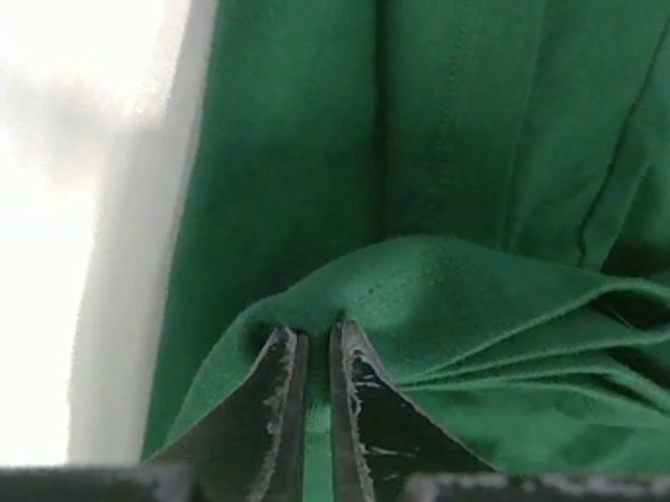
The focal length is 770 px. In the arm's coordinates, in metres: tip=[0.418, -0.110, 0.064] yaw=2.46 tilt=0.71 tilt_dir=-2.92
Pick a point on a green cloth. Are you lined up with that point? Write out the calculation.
Green cloth: at (536, 24)
Spot straight below the gripper: (233, 260)
Gap right in the image ≈ 0.083 m
Gap up in the image ≈ 0.052 m
Image right, in the arm's axes = (cos(yaw), sin(yaw)) = (cos(2.46), sin(2.46)) = (-0.777, 0.630)
Image up, in the arm's axes = (-sin(yaw), cos(yaw)) = (-0.630, -0.777)
Move = gap right * image right + gap up * image up = 0.083 * (-0.777, 0.630) + 0.052 * (-0.630, -0.777) = (-0.097, 0.012) m
Target = tip + move = (0.418, -0.110) + (-0.097, 0.012) = (0.321, -0.098) m
Length of the move = sqrt((-0.097)^2 + 0.012^2) = 0.098 m
Lined up (within 0.02 m)? 0.098 >= 0.02, so no
